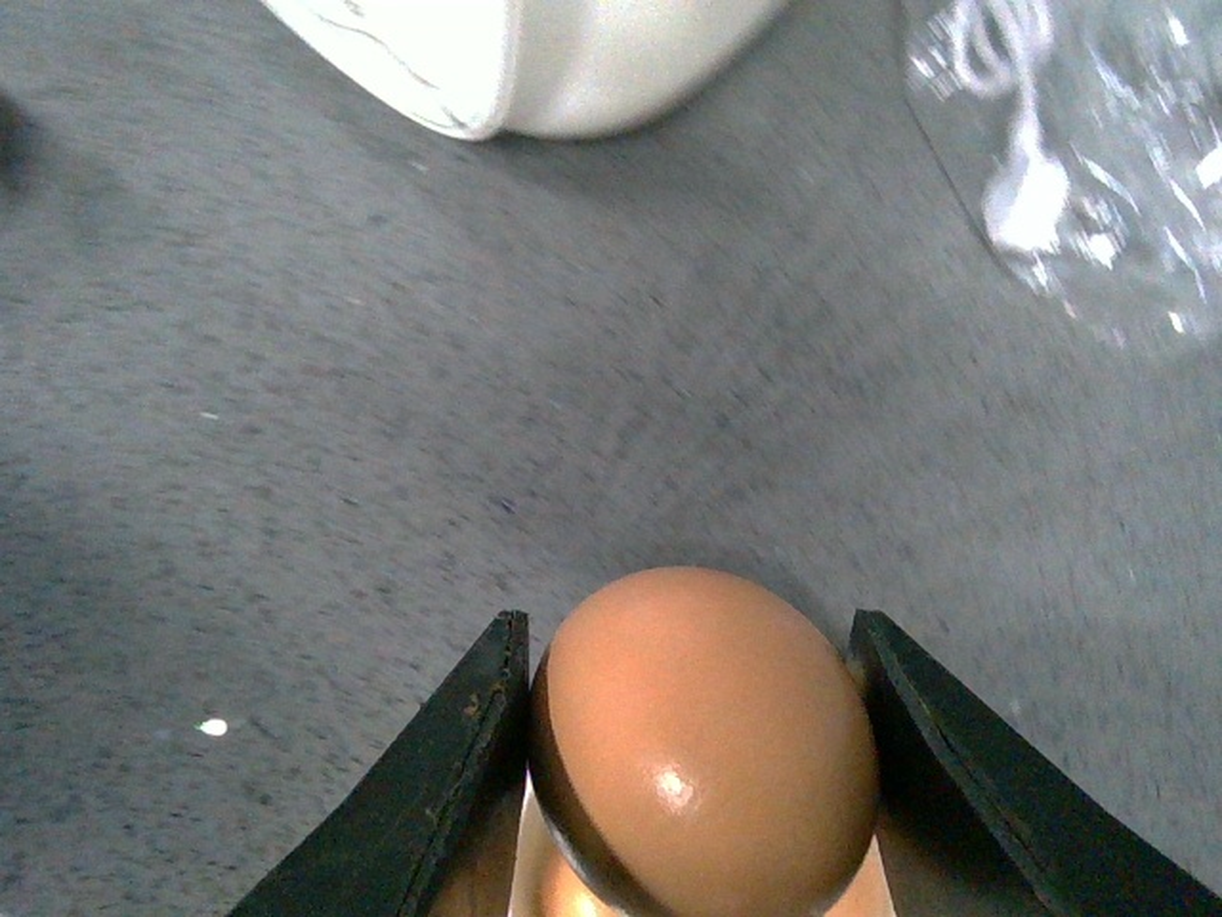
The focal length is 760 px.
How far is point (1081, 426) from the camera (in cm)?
28.8
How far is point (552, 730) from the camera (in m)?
0.085
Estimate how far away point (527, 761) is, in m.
0.090
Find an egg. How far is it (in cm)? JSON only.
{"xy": [707, 734], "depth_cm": 7.8}
